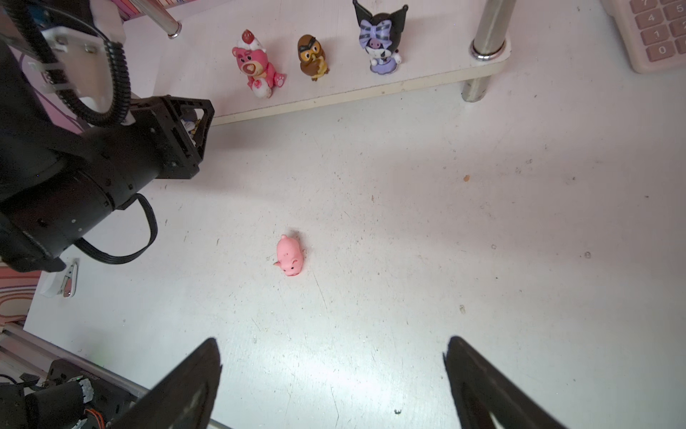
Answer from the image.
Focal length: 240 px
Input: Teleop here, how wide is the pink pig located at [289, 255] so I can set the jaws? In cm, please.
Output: Around 3.4 cm.
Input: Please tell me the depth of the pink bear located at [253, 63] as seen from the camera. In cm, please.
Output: Around 28.6 cm.
